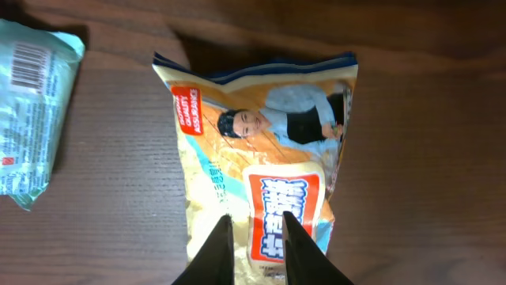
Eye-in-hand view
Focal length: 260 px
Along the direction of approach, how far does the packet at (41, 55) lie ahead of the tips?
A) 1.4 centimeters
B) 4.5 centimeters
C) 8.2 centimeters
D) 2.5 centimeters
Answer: C)
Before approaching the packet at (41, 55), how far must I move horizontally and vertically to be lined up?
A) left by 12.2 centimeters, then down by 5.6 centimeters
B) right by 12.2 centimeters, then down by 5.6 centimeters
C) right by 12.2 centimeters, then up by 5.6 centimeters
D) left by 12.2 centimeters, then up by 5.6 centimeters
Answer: D)
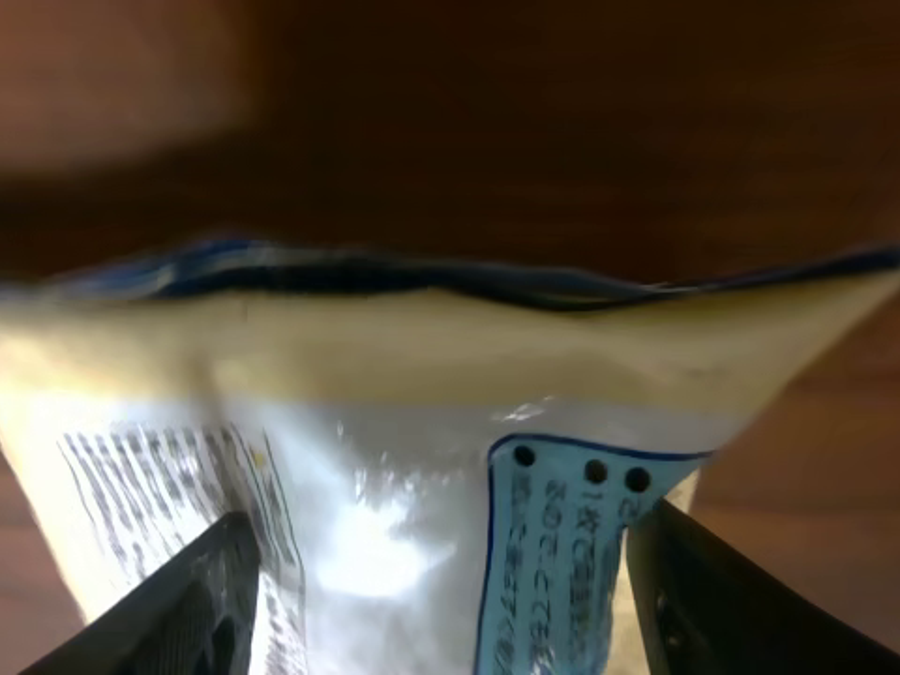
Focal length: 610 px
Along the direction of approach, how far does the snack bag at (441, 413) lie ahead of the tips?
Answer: 1.7 centimeters
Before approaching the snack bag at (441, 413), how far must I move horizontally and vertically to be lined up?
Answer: right by 0.3 centimeters, then up by 1.6 centimeters
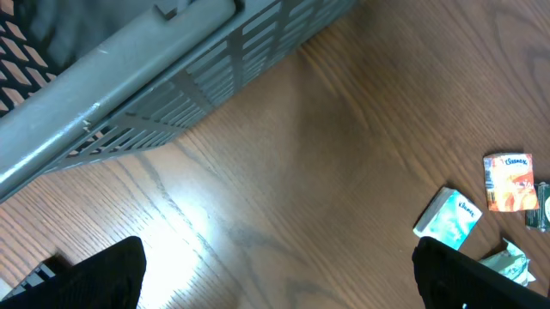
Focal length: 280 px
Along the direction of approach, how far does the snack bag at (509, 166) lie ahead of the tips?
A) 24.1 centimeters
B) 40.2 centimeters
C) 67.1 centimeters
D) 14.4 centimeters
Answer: A)
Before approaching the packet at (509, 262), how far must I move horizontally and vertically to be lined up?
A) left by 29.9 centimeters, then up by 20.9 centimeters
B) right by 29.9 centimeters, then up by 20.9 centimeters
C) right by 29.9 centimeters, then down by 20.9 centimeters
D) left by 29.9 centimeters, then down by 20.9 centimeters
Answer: C)
